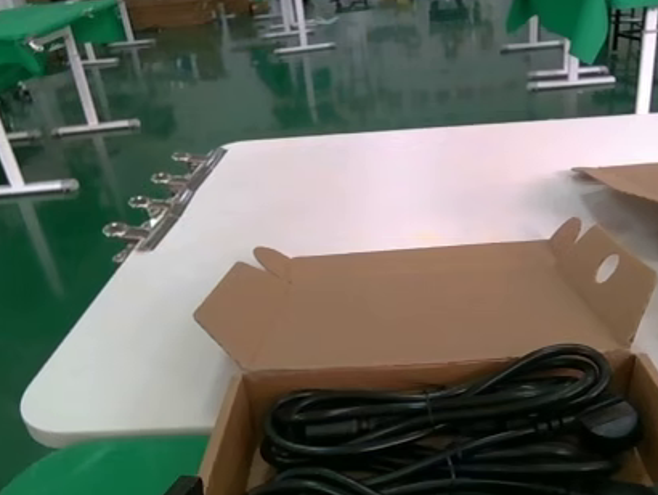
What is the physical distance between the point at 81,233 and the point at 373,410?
2597mm

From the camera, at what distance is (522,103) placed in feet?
11.524

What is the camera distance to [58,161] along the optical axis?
11.882 ft

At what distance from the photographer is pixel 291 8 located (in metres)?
5.882

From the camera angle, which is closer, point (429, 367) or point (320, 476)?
point (320, 476)

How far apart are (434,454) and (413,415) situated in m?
0.024

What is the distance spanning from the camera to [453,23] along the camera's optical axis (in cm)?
576.2

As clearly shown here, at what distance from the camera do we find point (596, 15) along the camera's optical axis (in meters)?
2.436

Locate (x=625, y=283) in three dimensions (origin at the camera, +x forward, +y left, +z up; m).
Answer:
(0.409, -0.201, -0.024)

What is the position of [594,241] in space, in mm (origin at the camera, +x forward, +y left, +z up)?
(483, -212, 5)

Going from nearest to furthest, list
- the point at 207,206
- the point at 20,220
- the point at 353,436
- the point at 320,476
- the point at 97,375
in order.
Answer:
the point at 320,476 → the point at 353,436 → the point at 97,375 → the point at 207,206 → the point at 20,220

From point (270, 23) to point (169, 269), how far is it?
6288 millimetres

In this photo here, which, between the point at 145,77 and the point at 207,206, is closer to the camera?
the point at 207,206

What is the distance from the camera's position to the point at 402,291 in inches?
20.13

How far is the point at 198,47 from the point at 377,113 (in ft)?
10.191

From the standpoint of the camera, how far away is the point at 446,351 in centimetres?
39.7

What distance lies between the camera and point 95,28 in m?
3.706

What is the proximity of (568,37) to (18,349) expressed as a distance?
2440 mm

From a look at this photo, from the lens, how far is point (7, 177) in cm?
319.3

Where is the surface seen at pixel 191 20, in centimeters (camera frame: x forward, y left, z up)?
(667.5, 140.5, 235.1)

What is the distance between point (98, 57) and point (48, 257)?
4294mm

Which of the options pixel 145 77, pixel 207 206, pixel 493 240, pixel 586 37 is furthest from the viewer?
pixel 145 77
